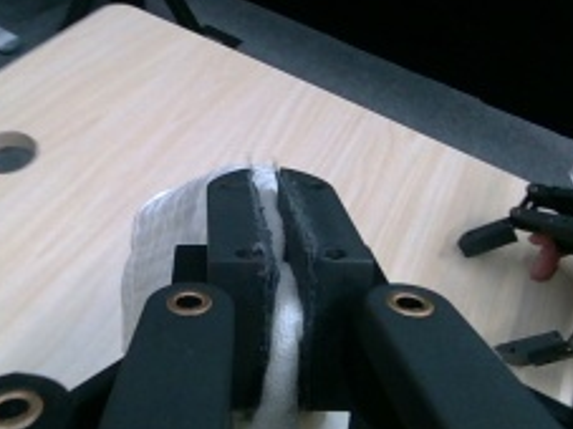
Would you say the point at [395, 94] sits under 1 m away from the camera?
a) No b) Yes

a

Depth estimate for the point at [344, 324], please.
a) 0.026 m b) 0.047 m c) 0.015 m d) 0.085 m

d

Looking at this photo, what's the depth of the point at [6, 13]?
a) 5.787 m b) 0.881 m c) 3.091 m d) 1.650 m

d

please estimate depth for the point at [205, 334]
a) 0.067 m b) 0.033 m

a

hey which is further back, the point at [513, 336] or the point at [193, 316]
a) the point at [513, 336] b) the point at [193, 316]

a

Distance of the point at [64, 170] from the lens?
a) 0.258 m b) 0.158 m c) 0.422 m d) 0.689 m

c

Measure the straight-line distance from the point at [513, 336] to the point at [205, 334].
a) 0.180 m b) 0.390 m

b

